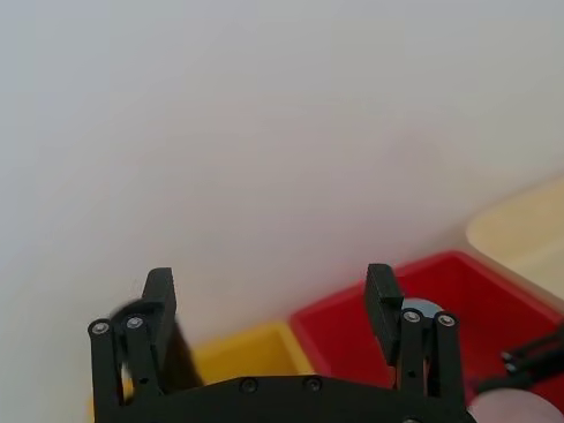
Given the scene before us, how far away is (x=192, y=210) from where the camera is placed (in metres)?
0.380

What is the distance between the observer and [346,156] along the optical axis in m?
0.429

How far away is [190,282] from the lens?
396 millimetres

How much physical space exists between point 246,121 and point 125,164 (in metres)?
0.105

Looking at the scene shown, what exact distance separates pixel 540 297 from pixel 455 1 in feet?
0.904

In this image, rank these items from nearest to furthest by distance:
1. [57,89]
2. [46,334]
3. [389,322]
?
[389,322] → [57,89] → [46,334]

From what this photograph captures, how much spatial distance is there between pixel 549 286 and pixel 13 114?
1.656 feet

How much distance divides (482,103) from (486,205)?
0.113 m

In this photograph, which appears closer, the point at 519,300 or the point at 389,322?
the point at 389,322

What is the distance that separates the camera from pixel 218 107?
0.367 metres

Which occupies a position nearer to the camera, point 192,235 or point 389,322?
point 389,322

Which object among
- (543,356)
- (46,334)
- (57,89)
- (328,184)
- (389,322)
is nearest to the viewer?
(389,322)

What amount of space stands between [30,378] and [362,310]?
0.292 metres

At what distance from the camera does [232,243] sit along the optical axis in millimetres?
403

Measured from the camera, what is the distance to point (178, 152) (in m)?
0.363

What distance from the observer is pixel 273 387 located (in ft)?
0.387

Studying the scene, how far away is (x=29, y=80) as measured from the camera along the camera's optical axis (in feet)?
1.000

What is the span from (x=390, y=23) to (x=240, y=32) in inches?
5.59

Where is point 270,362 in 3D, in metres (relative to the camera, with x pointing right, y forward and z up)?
(-0.011, 0.403, -0.135)

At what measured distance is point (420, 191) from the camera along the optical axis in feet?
1.555

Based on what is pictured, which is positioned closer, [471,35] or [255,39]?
[255,39]

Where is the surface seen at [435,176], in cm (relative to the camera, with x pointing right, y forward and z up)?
(15.7, 47.6, 3.5)

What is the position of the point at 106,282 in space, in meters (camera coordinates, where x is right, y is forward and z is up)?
(-0.144, 0.364, -0.059)
